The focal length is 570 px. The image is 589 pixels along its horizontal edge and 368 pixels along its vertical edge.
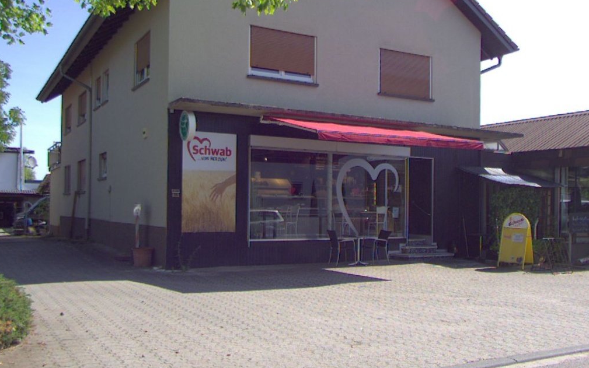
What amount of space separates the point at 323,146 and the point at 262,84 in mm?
2210

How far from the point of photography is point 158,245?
519 inches

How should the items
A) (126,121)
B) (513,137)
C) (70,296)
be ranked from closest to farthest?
(70,296) → (126,121) → (513,137)

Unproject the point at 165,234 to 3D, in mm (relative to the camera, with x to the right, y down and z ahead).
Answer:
(-2926, 1109, 12885)

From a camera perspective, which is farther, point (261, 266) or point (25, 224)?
point (25, 224)

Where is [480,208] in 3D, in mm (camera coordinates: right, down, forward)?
(5719, 742, 18034)

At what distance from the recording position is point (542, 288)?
11198 mm

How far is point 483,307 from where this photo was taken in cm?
894

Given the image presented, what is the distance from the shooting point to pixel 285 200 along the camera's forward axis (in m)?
17.8

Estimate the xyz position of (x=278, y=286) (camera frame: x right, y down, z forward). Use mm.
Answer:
(-300, 1800, 10511)

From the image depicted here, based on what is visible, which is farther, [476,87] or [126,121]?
[476,87]

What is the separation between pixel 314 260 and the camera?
14.5m

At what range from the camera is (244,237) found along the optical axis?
13.9 m

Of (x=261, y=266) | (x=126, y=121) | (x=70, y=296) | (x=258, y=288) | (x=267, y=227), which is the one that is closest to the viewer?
(x=70, y=296)

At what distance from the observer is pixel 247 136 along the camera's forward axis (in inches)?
545

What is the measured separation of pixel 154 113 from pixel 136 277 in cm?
420

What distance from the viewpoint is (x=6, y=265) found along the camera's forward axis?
1263cm

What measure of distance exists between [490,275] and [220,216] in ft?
20.4

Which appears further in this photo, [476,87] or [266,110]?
[476,87]

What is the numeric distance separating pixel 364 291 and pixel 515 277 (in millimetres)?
4089

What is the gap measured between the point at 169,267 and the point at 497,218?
9.20 meters

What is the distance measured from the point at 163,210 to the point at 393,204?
7.64 metres

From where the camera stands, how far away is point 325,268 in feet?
42.5
